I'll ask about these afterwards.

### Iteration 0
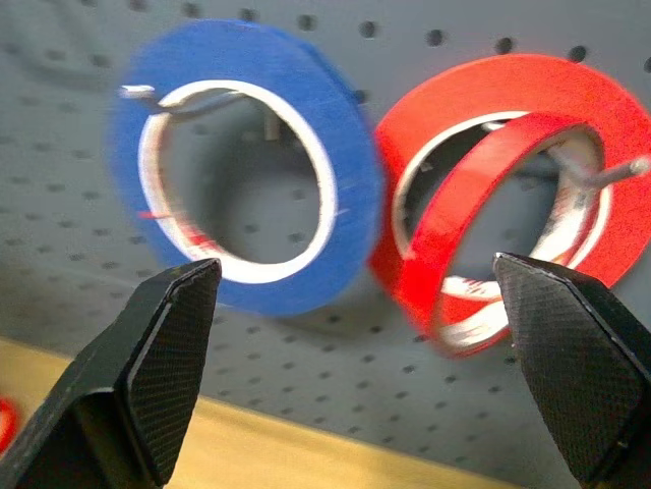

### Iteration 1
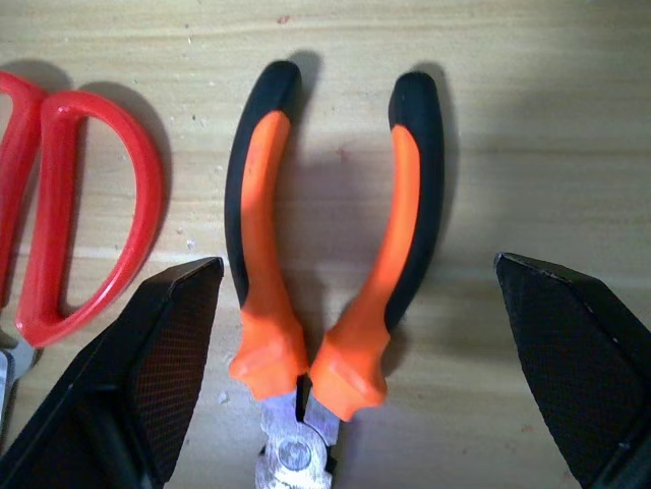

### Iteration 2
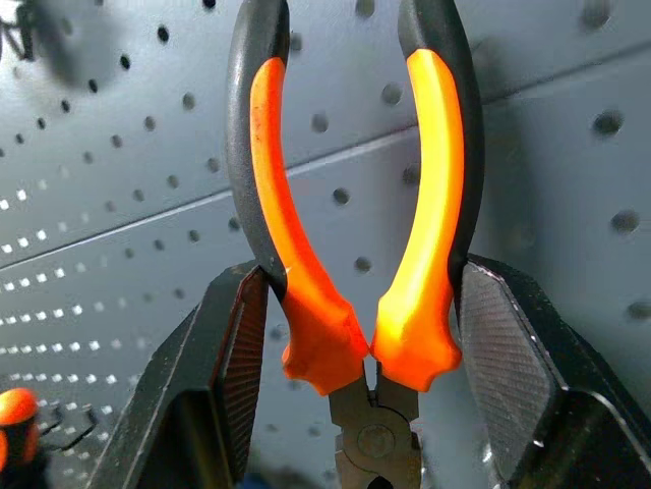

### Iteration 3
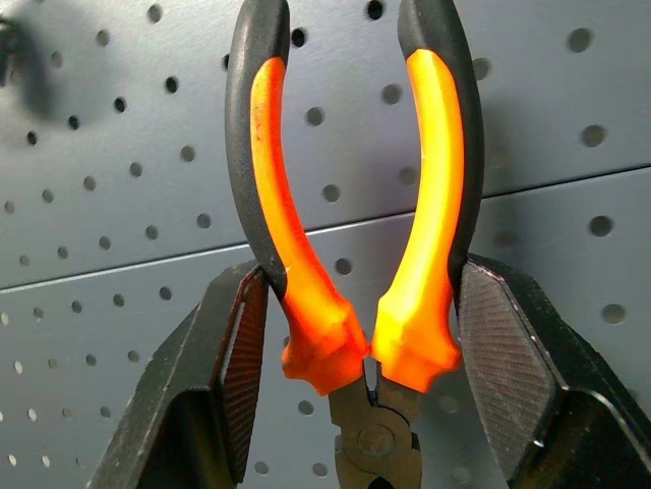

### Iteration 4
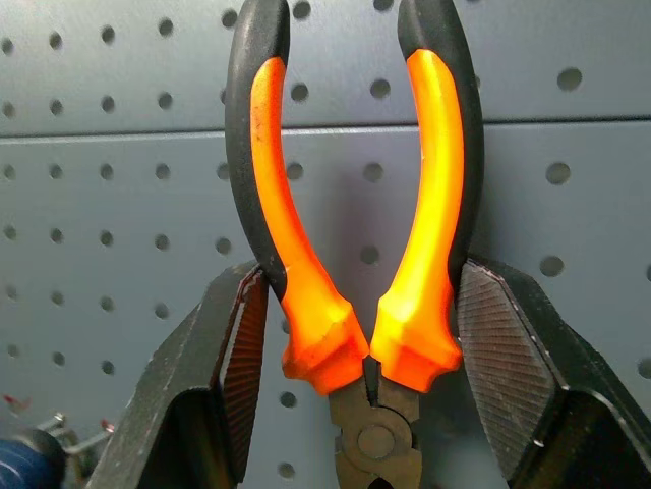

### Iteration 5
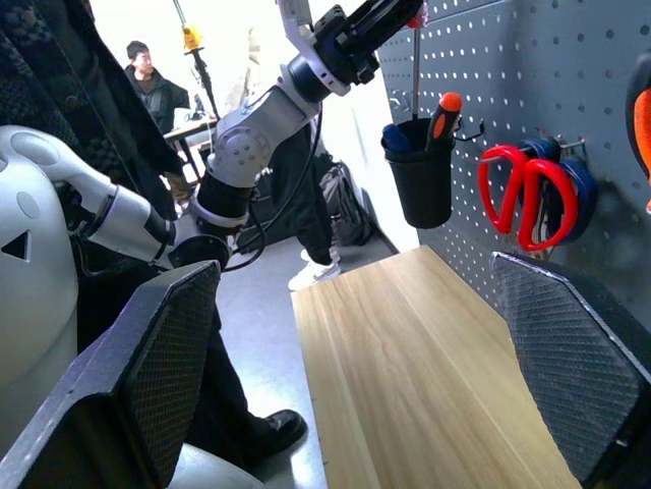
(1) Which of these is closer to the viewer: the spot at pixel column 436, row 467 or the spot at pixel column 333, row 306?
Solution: the spot at pixel column 436, row 467
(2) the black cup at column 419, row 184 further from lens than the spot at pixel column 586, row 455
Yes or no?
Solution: yes
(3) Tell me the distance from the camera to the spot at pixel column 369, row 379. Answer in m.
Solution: 0.523 m
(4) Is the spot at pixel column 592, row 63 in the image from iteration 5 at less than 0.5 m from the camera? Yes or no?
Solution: yes
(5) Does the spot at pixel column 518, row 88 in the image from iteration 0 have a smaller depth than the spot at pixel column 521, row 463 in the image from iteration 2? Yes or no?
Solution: no
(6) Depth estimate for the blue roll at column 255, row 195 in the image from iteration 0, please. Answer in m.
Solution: 0.199 m
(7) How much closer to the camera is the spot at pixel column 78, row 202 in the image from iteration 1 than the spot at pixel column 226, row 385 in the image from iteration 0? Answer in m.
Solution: 0.154 m
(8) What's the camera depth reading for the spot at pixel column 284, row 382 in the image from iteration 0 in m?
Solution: 0.277 m
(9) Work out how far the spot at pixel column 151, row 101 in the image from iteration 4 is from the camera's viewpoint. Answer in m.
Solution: 0.153 m
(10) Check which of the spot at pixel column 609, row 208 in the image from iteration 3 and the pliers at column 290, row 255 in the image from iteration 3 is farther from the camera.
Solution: the spot at pixel column 609, row 208 in the image from iteration 3
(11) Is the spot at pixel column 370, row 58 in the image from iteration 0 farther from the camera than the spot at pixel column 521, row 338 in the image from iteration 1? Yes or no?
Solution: yes
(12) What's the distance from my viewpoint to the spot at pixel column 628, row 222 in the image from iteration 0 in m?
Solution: 0.157 m
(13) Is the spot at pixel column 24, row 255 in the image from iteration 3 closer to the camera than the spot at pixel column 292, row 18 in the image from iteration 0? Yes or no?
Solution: no
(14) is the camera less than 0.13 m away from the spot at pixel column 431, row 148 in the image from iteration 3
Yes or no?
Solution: yes
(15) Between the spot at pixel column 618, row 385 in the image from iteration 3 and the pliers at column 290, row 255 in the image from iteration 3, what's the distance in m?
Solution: 0.059 m
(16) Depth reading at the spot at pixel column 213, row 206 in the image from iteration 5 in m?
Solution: 0.417 m
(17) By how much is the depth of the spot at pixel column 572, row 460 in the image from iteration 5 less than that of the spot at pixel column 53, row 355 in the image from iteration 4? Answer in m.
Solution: 0.098 m
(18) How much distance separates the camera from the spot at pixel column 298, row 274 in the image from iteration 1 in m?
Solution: 0.121 m
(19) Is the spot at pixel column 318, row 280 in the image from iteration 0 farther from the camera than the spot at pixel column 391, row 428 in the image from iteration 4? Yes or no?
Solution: yes
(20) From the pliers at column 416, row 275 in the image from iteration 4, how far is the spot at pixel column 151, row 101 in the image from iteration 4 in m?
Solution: 0.125 m
